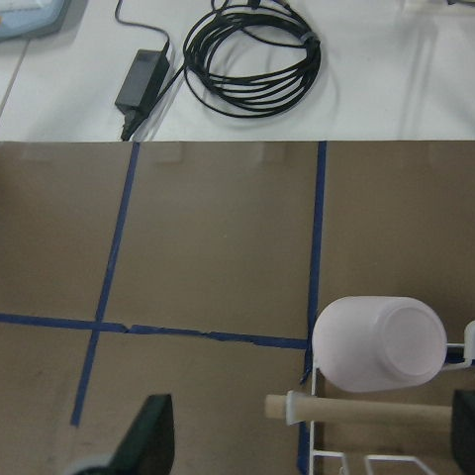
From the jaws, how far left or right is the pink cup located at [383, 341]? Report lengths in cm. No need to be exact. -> right: 6 centimetres
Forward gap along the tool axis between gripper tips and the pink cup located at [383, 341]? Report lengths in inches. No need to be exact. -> approximately 5 inches
